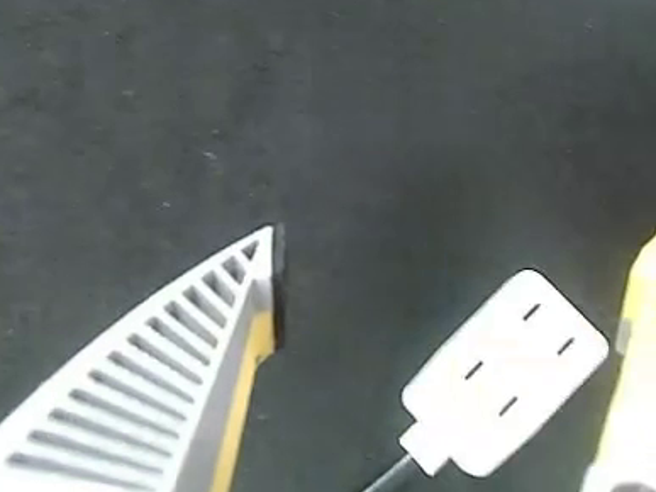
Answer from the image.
Lengthwise, the outlet socket comes in at around 6.7 centimetres.
